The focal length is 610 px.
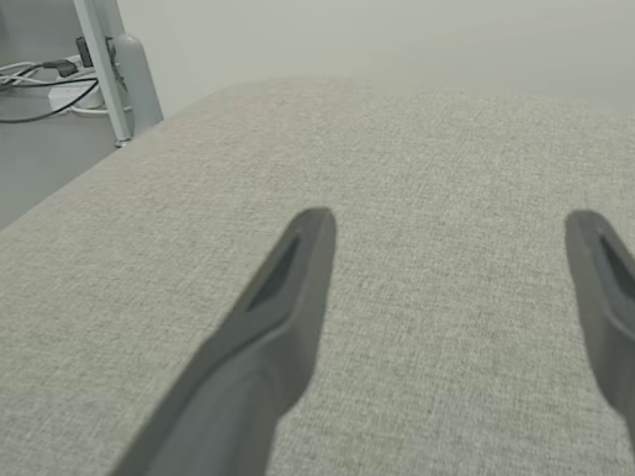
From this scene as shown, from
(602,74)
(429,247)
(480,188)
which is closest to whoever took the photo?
(429,247)

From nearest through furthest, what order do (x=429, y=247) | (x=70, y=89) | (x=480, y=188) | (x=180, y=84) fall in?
1. (x=429, y=247)
2. (x=480, y=188)
3. (x=180, y=84)
4. (x=70, y=89)

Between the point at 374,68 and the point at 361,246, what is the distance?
56.4 centimetres

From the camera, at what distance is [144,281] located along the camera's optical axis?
0.290 meters

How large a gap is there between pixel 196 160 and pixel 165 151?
0.034 metres

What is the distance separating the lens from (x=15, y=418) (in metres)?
0.242

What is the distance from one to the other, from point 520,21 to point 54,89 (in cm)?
108.8

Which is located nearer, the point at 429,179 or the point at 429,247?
the point at 429,247

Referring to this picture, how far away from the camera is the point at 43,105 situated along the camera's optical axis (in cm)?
142.7

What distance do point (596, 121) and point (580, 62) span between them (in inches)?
13.71

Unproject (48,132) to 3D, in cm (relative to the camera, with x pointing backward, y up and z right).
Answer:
(-133.3, 21.3, -51.7)

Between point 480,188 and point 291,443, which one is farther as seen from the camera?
point 480,188

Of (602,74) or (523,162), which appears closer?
(523,162)

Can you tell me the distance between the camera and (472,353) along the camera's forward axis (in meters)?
0.220

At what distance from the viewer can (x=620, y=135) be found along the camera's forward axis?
0.342m

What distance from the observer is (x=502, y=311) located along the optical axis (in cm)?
23.3

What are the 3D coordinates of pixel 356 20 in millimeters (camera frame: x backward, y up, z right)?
(-768, 279, 48)

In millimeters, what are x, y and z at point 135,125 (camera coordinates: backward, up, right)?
(-1087, 190, -293)

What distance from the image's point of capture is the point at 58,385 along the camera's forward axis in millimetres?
249

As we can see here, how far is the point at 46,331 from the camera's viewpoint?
0.276m

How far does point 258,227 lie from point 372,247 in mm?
60

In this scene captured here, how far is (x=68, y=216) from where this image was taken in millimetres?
356

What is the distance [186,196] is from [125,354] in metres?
0.112
